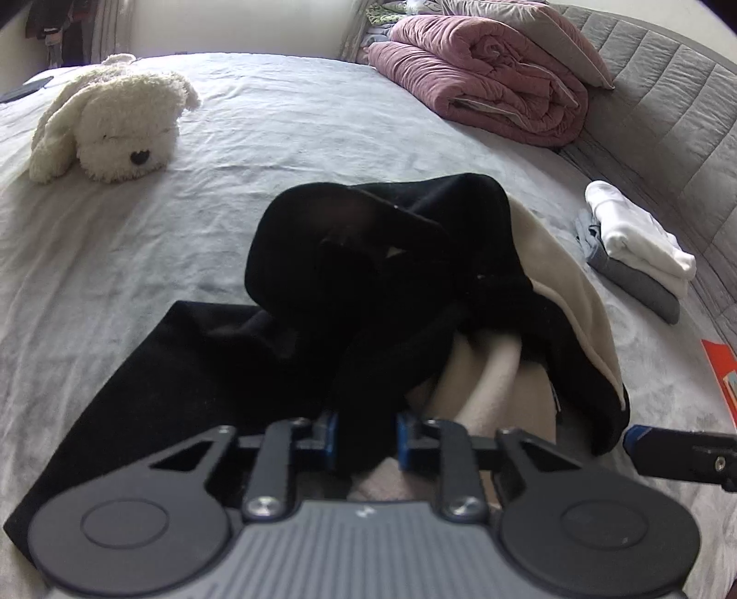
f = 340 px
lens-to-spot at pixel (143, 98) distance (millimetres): 225
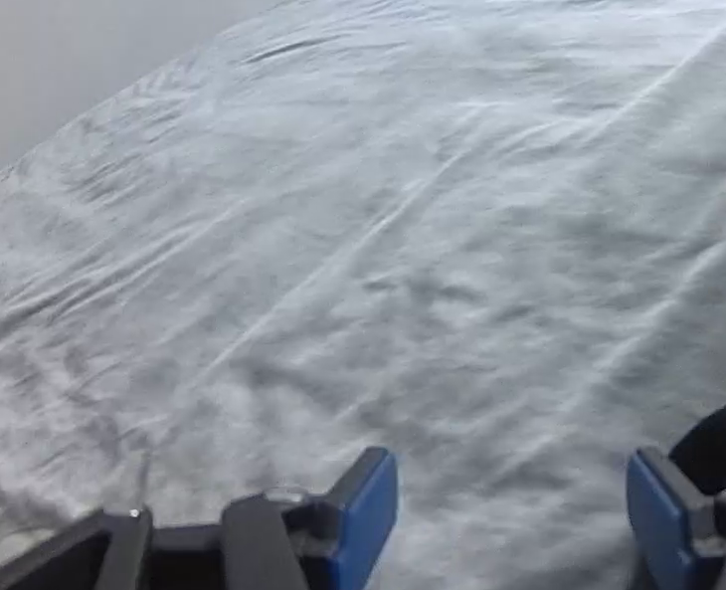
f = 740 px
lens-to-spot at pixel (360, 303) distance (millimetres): 324
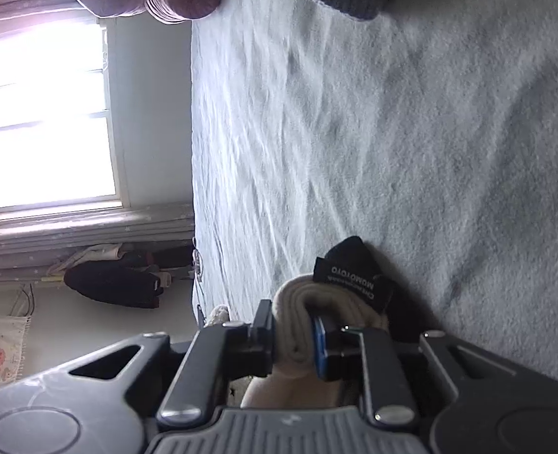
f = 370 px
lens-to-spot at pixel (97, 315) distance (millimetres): 2466
